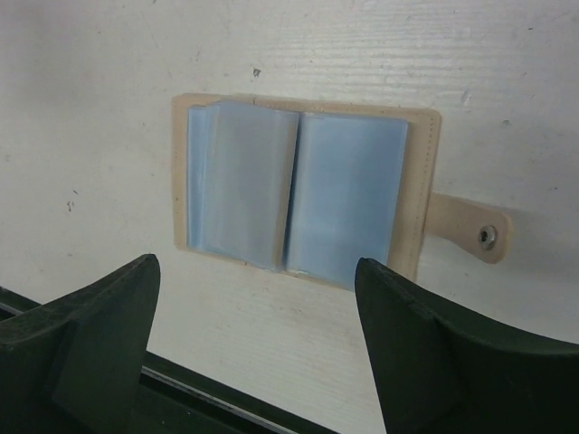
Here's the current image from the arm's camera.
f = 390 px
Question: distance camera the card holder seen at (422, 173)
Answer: approx. 0.204m

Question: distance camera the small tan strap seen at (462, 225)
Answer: approx. 0.189m

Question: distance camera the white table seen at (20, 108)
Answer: approx. 0.314m

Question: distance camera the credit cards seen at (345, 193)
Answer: approx. 0.217m

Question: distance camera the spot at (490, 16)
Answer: approx. 0.180m

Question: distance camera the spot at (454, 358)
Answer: approx. 0.077m

